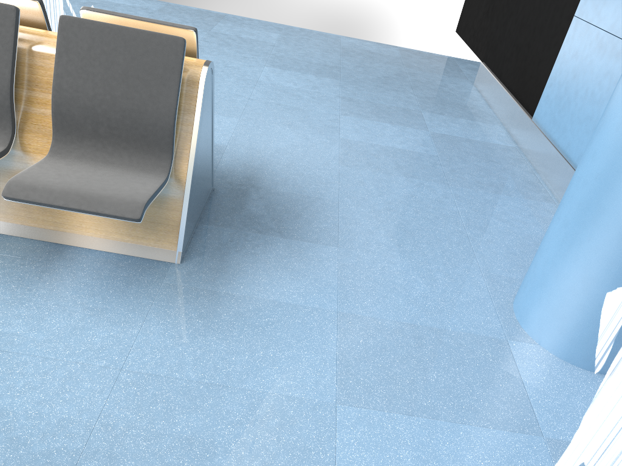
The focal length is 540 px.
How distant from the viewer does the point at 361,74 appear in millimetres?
5499

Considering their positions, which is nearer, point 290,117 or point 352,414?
point 352,414

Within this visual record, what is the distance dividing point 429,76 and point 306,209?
11.9 feet

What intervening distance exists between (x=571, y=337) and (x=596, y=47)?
2289 mm

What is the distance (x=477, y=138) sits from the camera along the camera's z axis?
175 inches

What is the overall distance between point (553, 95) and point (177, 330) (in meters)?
3.40

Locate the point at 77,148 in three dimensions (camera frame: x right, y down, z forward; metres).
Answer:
(-0.96, -0.34, 2.21)

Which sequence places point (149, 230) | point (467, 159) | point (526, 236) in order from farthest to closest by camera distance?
point (467, 159) → point (526, 236) → point (149, 230)

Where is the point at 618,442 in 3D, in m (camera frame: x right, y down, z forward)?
(0.62, 0.42, 1.08)

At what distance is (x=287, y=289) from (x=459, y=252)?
1034mm

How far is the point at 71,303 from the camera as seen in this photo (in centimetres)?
204

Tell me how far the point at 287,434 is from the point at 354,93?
378 centimetres

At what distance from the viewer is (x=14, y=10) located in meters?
2.08

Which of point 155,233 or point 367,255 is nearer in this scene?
point 155,233

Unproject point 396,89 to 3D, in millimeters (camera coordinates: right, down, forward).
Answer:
(841, -1406, 5271)

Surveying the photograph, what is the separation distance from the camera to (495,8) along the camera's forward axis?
6865 mm

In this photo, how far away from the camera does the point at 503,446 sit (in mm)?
1819

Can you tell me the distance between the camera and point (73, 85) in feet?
6.98

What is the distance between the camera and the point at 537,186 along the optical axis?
150 inches

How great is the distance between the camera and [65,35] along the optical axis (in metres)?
2.10

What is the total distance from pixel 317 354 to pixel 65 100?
55.4 inches

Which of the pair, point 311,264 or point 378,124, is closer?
point 311,264

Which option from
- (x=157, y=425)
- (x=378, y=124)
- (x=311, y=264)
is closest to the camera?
(x=157, y=425)
